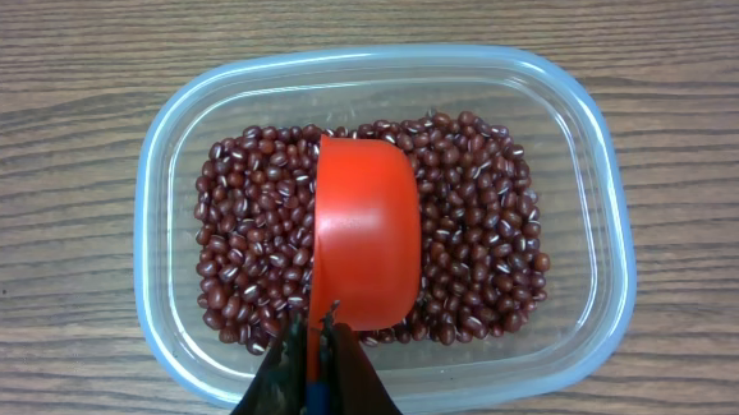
What does the arm have to do, in the gripper's frame, to bring its fingertips to the bright red-orange plastic scoop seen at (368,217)? [centimeters] Return JSON. Positive means right and up and forward.

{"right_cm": 1.0, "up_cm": 2.4, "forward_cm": 1.6}

